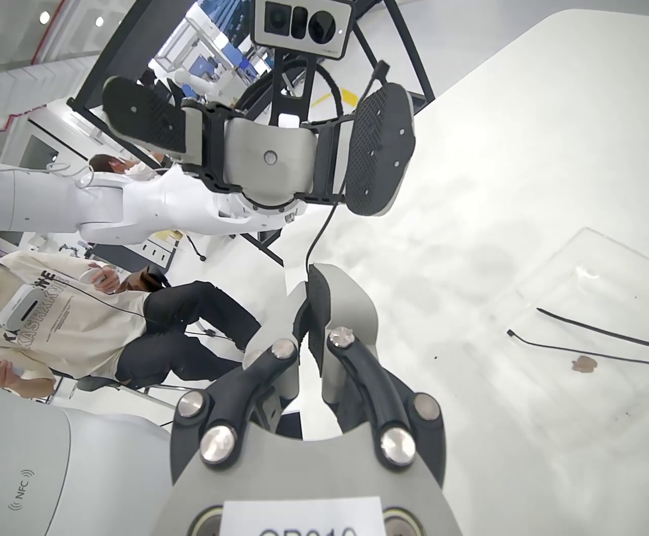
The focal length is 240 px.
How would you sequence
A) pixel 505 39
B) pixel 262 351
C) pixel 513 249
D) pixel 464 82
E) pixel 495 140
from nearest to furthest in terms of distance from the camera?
pixel 262 351
pixel 513 249
pixel 495 140
pixel 464 82
pixel 505 39

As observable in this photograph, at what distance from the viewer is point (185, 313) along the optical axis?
915 millimetres

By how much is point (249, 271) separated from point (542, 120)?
64.18 inches

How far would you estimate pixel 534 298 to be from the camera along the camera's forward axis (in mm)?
184

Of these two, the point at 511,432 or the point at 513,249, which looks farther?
the point at 513,249

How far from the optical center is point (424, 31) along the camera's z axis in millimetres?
2253

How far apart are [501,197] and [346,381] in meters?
0.269

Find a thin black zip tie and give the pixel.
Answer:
[320, 234]

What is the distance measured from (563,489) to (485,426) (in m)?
0.051

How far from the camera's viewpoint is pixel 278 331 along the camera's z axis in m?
0.097

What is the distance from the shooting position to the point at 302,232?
442 millimetres

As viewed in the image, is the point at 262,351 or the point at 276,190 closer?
the point at 262,351

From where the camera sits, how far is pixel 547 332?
17.0cm

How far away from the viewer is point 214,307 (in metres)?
0.938

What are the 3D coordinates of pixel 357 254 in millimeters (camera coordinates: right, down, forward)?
(52, -26, 329)

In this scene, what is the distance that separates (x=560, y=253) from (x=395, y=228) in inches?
6.48

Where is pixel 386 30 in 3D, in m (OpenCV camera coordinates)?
(0.892, -3.252, 2.873)

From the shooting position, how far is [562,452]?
137 millimetres
